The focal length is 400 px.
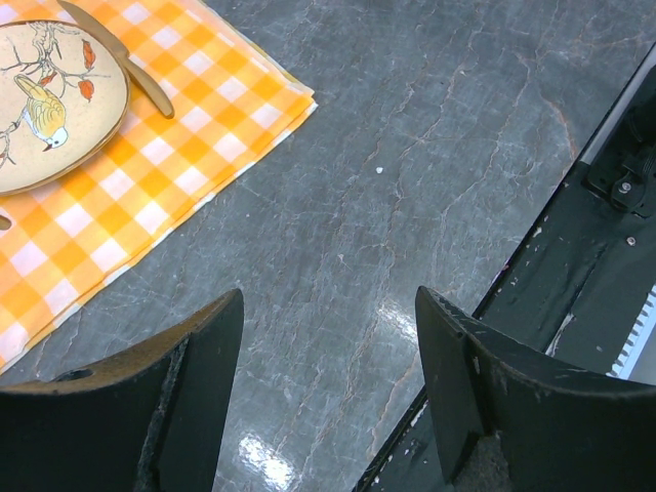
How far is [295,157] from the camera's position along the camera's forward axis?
1.316 feet

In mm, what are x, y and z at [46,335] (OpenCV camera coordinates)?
(-244, 75, 337)

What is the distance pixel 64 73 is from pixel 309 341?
0.375m

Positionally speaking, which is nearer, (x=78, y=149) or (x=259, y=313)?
(x=259, y=313)

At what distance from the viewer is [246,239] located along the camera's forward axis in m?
0.372

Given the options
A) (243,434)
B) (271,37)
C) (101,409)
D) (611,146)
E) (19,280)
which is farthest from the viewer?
(271,37)

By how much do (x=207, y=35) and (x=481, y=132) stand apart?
0.317 meters

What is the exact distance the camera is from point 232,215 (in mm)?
379

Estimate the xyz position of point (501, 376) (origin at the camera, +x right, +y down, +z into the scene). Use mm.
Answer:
(31, 24, 74)

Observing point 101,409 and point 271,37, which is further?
point 271,37

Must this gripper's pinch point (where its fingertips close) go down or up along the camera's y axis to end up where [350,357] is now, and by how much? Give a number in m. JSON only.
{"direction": "down", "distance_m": 0.074}

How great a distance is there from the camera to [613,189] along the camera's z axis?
0.390 metres

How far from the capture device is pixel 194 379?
0.096 meters

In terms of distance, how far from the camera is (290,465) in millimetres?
314

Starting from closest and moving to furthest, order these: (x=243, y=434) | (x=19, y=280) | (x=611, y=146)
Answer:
(x=243, y=434) → (x=19, y=280) → (x=611, y=146)

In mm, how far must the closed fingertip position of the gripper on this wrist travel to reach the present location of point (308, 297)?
210

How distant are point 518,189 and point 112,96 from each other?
415 mm

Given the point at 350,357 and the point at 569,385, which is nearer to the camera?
the point at 569,385

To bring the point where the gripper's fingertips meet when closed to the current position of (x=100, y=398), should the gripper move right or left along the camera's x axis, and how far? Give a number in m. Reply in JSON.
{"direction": "left", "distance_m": 0.032}

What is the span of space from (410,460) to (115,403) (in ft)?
1.008

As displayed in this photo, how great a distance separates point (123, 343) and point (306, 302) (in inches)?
6.29

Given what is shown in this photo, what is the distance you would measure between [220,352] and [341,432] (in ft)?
0.784

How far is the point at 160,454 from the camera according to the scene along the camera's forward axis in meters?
0.077

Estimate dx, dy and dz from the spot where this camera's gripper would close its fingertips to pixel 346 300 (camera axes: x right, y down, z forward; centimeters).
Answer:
(1.3, 2.8, 20.8)

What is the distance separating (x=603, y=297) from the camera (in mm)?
359

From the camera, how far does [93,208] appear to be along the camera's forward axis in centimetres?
37.3

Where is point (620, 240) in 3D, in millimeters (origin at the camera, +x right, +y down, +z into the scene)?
(272, -7, 377)
